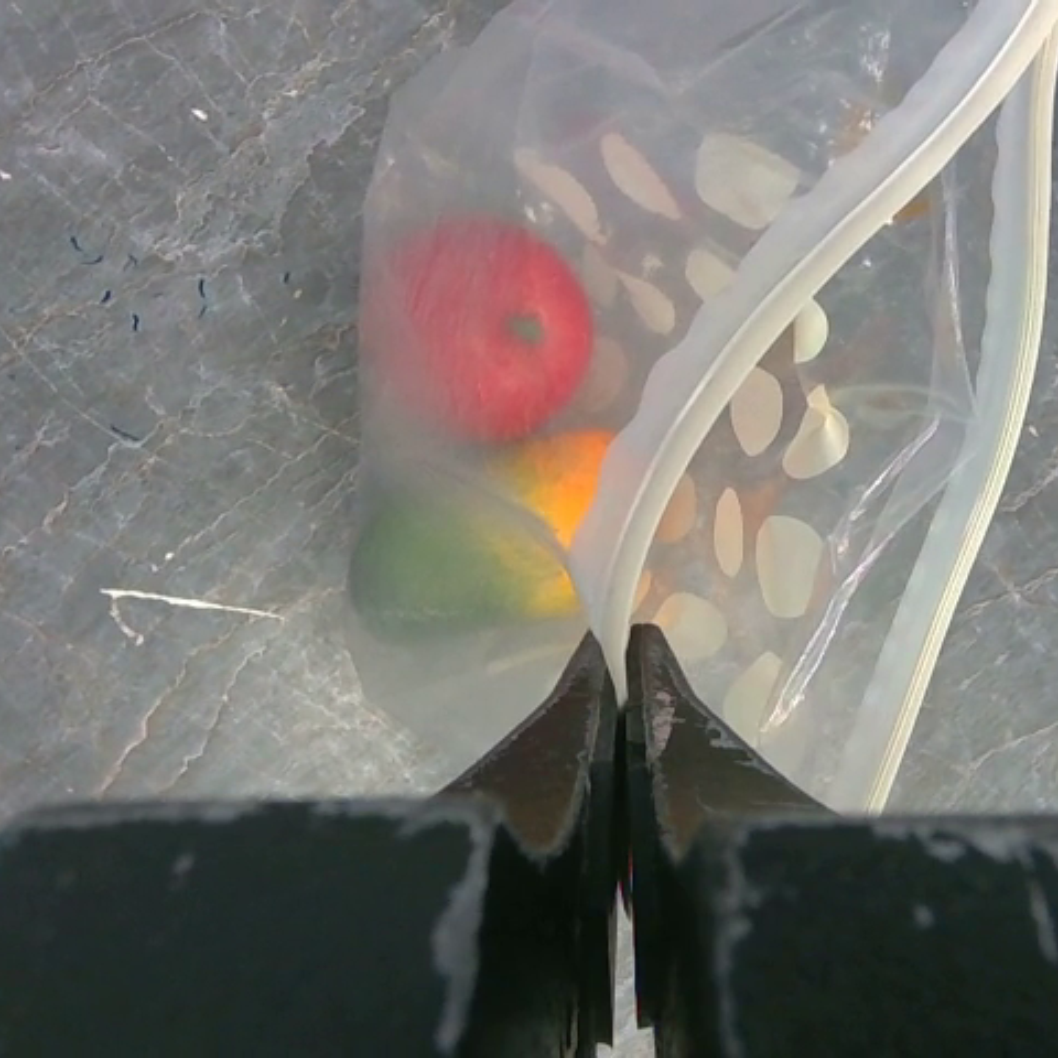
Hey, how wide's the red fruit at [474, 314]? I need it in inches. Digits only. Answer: 3.3
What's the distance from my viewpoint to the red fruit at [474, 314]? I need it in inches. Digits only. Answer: 13.3
